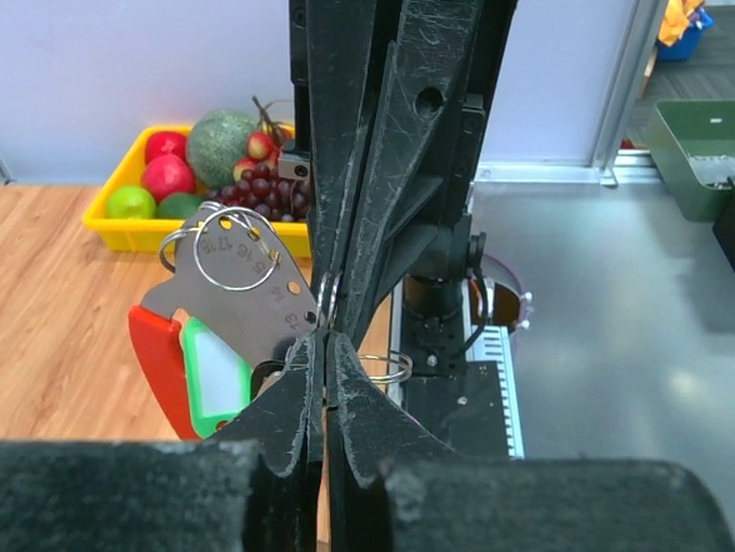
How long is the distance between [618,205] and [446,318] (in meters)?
0.332

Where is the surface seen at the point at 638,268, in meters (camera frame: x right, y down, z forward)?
(0.330, -0.009, 0.683)

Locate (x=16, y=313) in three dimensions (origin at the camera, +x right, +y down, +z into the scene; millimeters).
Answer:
(-449, 48, 657)

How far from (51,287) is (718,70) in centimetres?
317.8

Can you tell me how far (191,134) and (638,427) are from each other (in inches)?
25.69

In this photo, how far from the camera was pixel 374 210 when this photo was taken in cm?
16.1

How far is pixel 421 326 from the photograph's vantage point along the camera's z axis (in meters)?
0.612

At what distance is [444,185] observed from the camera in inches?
7.94

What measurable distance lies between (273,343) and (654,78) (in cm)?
313.6

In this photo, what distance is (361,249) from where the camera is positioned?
0.160 meters

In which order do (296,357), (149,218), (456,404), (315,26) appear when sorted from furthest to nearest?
(149,218) > (456,404) > (315,26) > (296,357)

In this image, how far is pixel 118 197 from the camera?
70.6cm

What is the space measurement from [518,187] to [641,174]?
0.181 m

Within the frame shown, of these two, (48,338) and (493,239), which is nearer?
(48,338)

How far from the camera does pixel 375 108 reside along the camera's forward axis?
0.542 ft

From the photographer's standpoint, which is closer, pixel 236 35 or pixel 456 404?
pixel 456 404

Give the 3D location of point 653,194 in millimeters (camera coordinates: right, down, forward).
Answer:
(399, -114, 784)

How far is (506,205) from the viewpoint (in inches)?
30.67

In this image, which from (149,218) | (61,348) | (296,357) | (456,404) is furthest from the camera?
(149,218)

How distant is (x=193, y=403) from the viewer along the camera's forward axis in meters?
0.171

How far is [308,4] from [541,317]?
1.760 feet

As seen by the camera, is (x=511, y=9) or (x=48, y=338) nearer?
(x=511, y=9)

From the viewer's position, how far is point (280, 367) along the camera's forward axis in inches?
6.05
